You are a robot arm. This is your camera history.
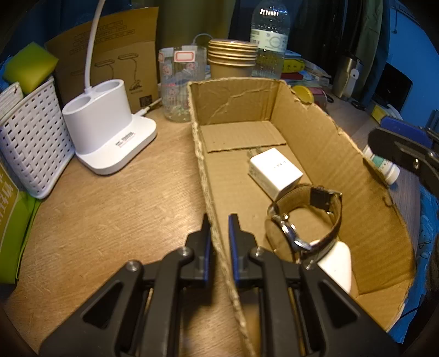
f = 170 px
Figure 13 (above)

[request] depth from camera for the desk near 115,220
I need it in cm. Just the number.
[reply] 13
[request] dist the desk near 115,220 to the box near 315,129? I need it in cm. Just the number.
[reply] 21
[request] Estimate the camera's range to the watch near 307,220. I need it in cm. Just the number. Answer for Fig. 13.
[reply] 13
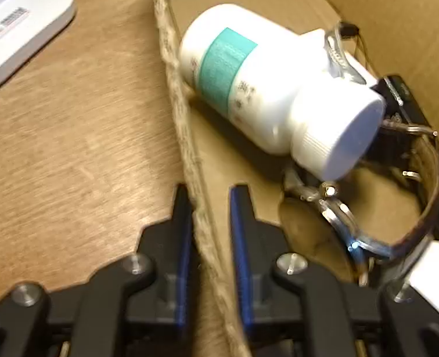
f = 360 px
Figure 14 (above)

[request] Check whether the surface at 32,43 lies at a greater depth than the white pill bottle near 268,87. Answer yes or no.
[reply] Yes
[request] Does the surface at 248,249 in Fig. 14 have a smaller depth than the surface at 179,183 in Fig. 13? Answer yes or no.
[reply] Yes
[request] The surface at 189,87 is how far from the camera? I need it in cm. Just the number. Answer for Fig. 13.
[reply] 15
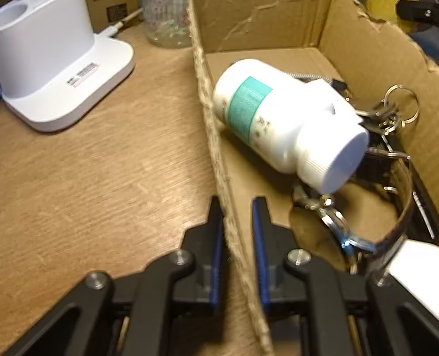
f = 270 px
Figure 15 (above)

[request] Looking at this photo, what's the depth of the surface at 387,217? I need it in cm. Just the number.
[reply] 13
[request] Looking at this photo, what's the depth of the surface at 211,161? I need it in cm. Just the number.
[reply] 15
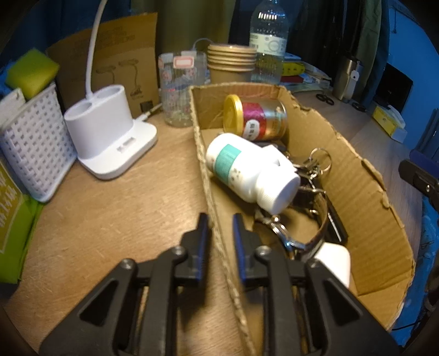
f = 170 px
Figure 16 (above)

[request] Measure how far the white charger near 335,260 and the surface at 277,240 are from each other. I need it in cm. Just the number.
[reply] 5
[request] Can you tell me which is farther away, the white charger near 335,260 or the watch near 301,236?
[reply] watch
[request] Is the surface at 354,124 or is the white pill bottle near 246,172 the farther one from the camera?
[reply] surface at 354,124
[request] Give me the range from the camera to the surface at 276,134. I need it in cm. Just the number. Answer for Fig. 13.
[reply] 21
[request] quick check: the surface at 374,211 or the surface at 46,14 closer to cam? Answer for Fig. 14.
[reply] surface at 374,211
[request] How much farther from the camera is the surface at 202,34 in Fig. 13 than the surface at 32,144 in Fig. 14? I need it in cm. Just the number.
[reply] 13
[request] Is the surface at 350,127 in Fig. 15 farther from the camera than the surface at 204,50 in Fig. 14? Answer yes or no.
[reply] No
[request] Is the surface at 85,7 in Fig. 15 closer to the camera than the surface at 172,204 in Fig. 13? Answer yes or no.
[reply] No
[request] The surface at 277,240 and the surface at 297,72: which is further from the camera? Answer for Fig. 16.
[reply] surface at 297,72
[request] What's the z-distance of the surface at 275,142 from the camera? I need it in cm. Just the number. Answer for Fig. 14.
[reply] 12
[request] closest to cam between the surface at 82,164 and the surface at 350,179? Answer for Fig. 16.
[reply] surface at 350,179
